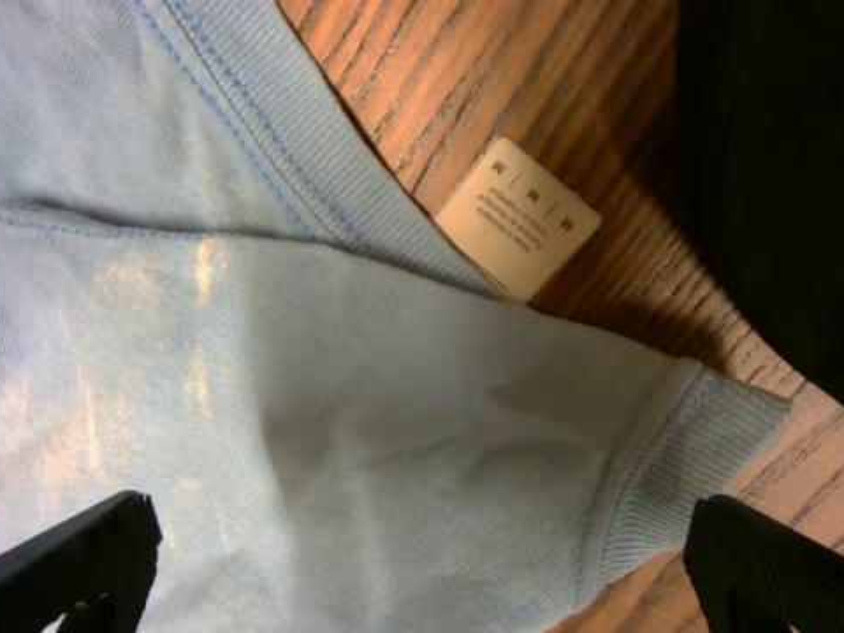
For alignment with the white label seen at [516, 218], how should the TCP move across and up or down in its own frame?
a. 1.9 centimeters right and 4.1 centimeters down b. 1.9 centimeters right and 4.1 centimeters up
b
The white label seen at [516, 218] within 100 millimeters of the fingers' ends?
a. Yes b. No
a
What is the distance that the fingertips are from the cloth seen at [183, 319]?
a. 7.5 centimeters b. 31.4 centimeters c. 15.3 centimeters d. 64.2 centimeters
a
